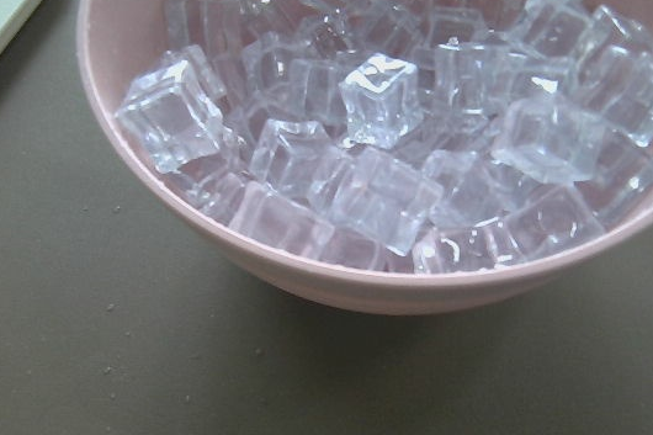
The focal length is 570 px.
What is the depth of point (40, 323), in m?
0.234
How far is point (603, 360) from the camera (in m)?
0.223
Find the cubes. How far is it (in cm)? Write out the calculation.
Position in the image: (401, 123)
Edge pixels: (344, 106), (418, 97)
Size in pixels = √((418 − 344)² + (106 − 97)²) = 75 px
Physical size ≈ 2.8 cm
Depth = focal length × physical size / size in pixels = 570 × 2.8 / 75 = 21.3 cm
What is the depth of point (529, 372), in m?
0.222
